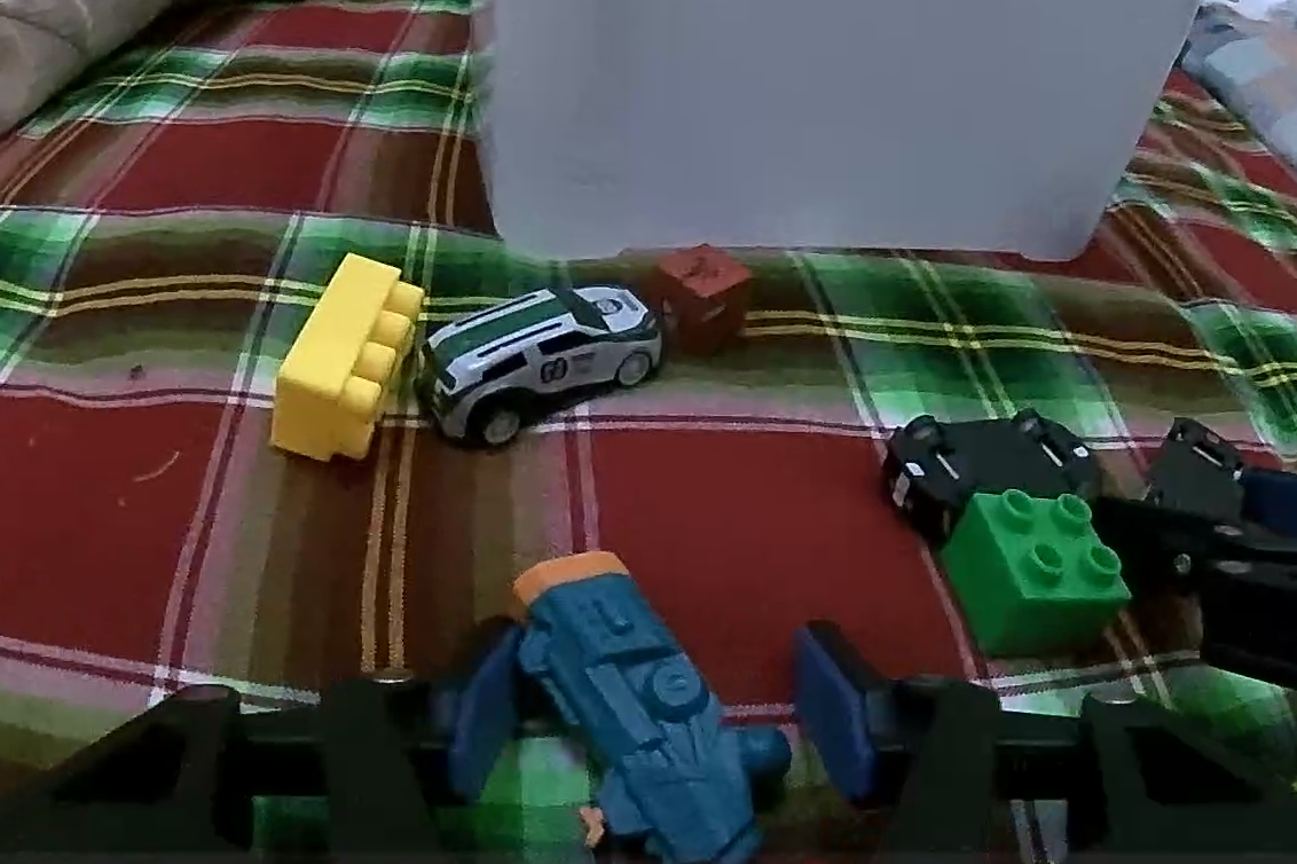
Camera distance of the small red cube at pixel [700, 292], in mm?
223mm.

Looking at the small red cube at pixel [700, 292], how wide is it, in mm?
29mm.

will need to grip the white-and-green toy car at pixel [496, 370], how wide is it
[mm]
29mm.

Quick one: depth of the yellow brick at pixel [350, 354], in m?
0.182m.

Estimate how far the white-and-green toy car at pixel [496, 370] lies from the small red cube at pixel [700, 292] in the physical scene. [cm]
6.1cm.

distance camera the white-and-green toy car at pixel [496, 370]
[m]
0.194m.

